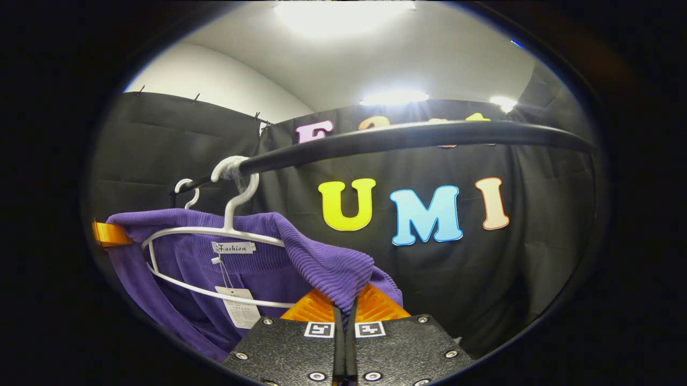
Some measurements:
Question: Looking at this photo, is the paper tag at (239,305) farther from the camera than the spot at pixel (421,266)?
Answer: no

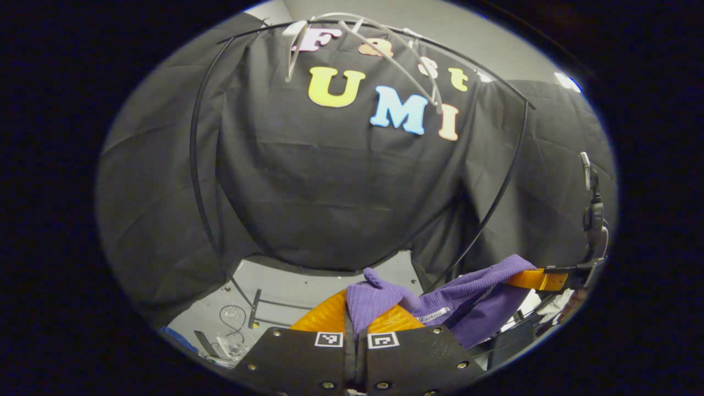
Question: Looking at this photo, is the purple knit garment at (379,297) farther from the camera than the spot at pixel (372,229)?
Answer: no

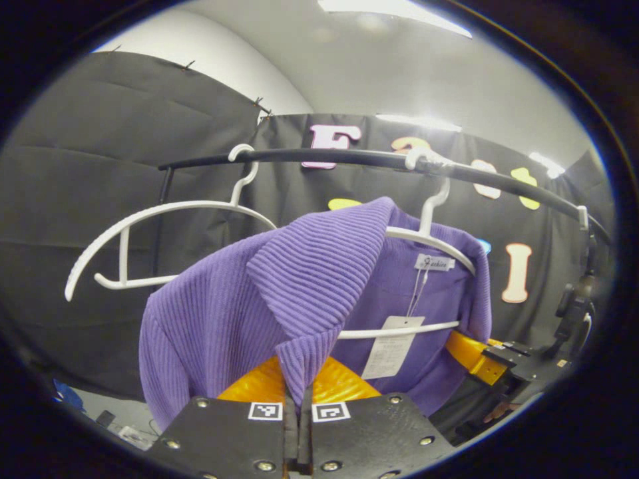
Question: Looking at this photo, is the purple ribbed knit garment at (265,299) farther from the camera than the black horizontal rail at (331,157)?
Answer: no

